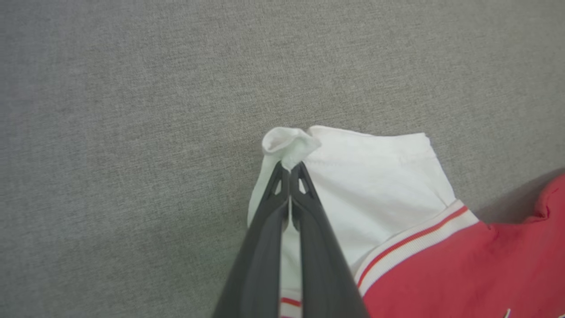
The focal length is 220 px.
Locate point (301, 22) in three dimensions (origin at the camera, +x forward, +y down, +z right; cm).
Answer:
(15.3, -9.2, 1.4)

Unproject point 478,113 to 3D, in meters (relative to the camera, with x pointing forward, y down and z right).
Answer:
(0.164, -0.029, 0.154)

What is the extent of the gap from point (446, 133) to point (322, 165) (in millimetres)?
101

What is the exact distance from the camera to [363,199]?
0.455ft

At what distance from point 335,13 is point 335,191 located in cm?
13.1

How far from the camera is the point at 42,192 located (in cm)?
11.5

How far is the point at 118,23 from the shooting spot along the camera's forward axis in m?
0.136

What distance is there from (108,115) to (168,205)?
64 millimetres

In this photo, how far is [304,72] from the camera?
0.146 m

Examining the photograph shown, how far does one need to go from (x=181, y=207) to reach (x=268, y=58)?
0.109 meters

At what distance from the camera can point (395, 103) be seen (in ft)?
0.501

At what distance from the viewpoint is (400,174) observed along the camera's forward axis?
14.5 cm

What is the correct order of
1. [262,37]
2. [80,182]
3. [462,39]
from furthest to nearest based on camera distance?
[462,39], [262,37], [80,182]

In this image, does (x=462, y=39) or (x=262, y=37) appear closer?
(x=262, y=37)

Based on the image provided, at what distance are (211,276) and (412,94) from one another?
0.181 m

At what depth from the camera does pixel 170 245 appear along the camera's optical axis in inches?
4.77

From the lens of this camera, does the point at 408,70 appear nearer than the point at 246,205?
No

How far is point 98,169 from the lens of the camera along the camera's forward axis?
120 mm

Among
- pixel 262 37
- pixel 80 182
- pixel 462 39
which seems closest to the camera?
pixel 80 182

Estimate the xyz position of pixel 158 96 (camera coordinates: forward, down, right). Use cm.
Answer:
(13.0, -3.3, -7.5)

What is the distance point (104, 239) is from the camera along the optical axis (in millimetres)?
117

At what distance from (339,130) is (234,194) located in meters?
0.079

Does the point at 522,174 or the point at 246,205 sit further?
the point at 522,174
